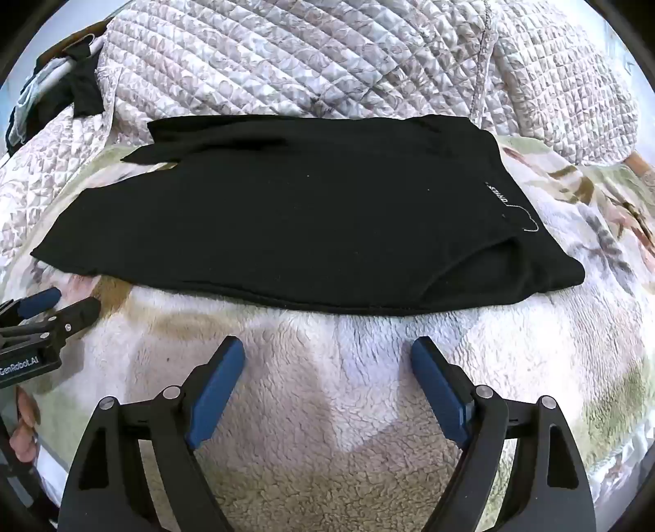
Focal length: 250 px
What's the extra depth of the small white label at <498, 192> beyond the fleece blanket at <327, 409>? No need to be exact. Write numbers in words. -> nine centimetres
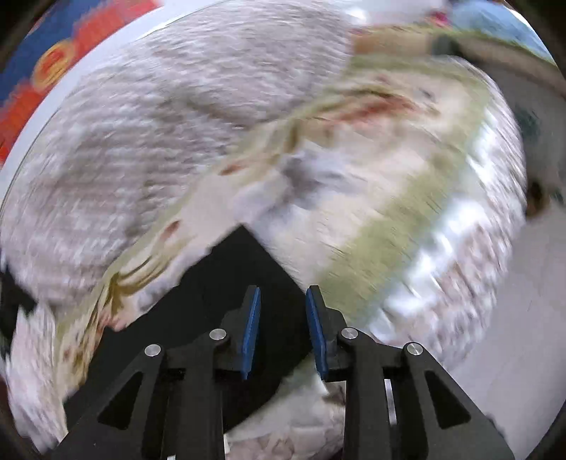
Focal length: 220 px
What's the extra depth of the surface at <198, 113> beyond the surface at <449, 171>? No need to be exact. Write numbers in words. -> twenty-six centimetres
